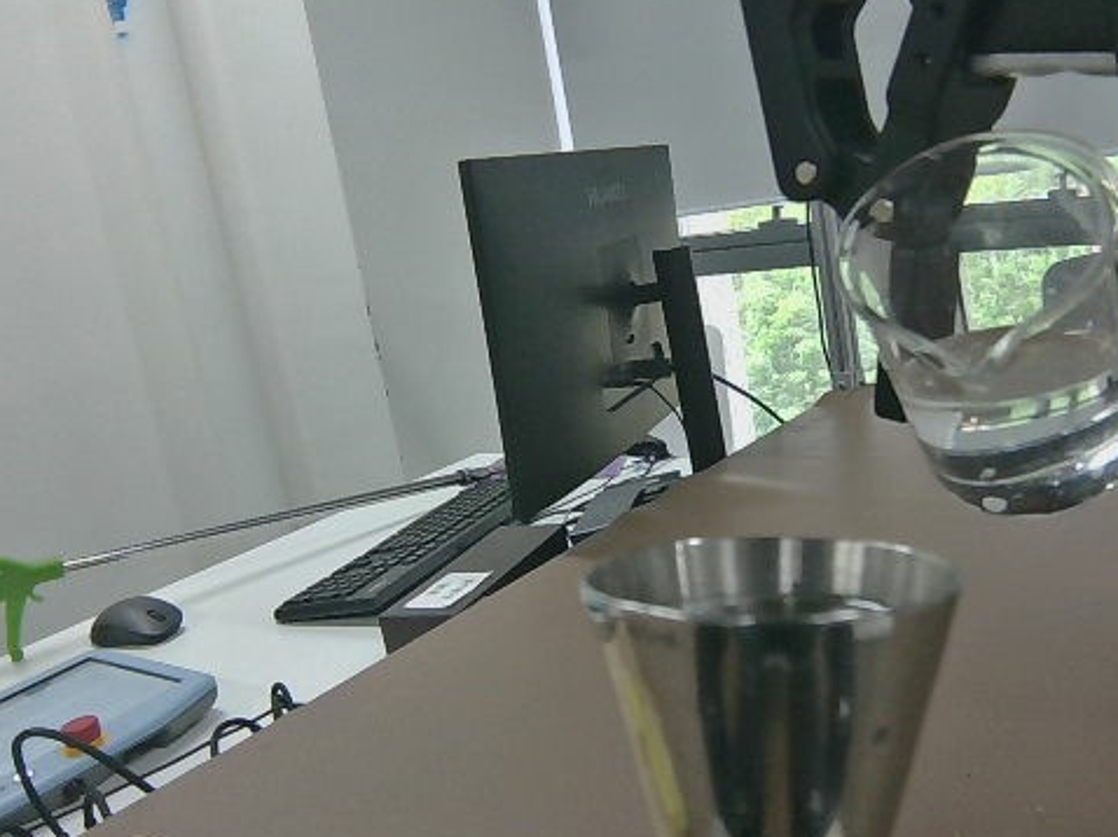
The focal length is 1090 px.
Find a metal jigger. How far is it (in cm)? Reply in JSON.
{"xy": [770, 662], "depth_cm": 11.4}
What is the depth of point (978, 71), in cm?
21.3
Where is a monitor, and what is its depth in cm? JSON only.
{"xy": [583, 265], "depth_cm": 109.6}
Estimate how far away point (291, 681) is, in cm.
101.3
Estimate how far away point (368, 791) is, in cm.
61.0
